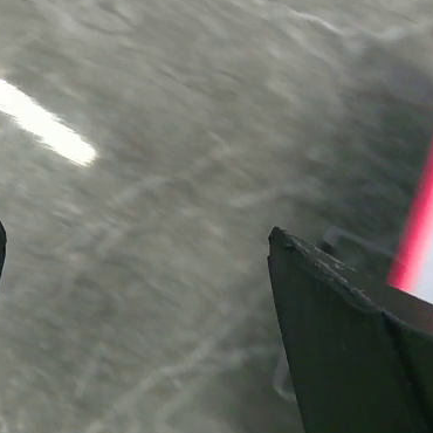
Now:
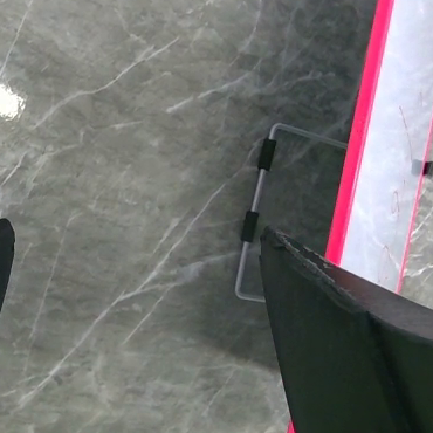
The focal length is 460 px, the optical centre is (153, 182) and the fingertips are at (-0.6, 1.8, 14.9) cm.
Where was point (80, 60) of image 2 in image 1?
[162, 150]
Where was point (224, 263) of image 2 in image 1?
[265, 355]
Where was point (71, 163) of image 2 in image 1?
[140, 239]
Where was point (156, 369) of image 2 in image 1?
out of view
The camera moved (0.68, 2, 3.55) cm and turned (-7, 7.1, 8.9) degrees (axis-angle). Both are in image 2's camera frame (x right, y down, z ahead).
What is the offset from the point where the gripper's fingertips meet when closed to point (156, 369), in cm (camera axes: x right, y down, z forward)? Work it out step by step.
Match in image 1: out of view, so can't triangulate
Depth ≈ 37.4 cm
Right of the camera = (x - centre x) × depth / focal length = (156 - 153) × 37.4 / 460 = 0.2 cm
Down from the camera = (y - centre y) × depth / focal length = (369 - 182) × 37.4 / 460 = 15.2 cm
From the fingertips = (right, down, depth) - fingertips = (0.2, 15.2, 37.4) - (-0.6, 1.8, 14.9) = (0.8, 13.4, 22.5) cm
Would closing now pinch that exact spot? no
